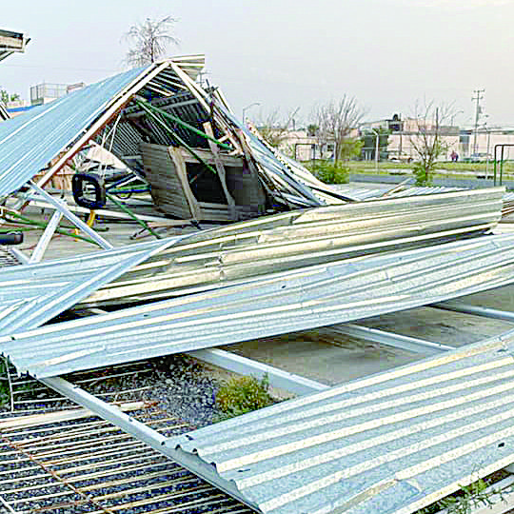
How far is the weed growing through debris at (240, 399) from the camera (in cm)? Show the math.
Endpoints: (213, 403), (269, 385)
True size ≈ 29.8 cm
Apparent size = √((269 - 213)² + (403 - 385)²) = 59 px
Focal length ≈ 710 px
Depth = focal length · true size / apparent size = 710 · 29.8 / 59 = 358.6 cm
